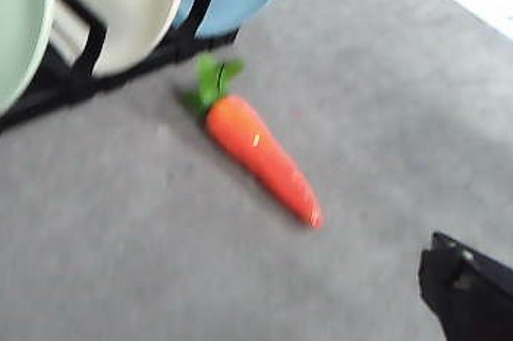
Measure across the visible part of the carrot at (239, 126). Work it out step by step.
Actual span ~ 14.6 cm
Edges: (201, 58), (281, 202)
Apparent span = sqrt((281 - 201)**2 + (202 - 58)**2) = 165 px
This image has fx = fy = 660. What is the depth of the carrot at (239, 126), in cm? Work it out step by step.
Depth = focal length * actual span / apparent span = 660 * 14.6 / 165 = 58.4 cm
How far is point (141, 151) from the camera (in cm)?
57.2
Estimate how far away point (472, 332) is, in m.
0.12
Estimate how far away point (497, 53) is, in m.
0.91
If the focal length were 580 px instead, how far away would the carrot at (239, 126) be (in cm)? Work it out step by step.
Depth = focal length * actual span / apparent span = 580 * 14.6 / 165 = 51.3 cm
